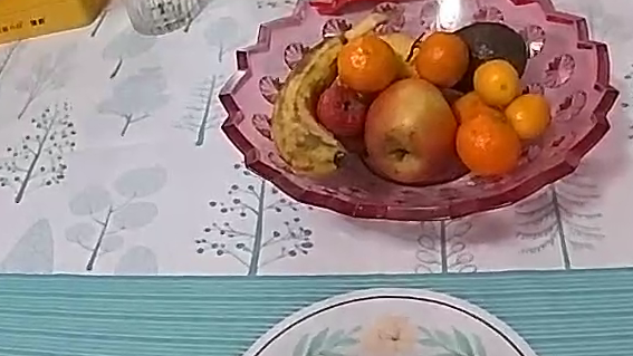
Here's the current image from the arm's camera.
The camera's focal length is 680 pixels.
Vertical direction of the red-yellow apple at pixel 412,130 from the dark avocado at pixel 492,44 in the frame: down
The side of the image the pink scalloped fruit plate at pixel 567,64 must move toward to reach the red-yellow apple at pixel 412,130 is the left.
The vertical direction in the picture that takes the pink scalloped fruit plate at pixel 567,64 to the red-yellow apple at pixel 412,130 is down.
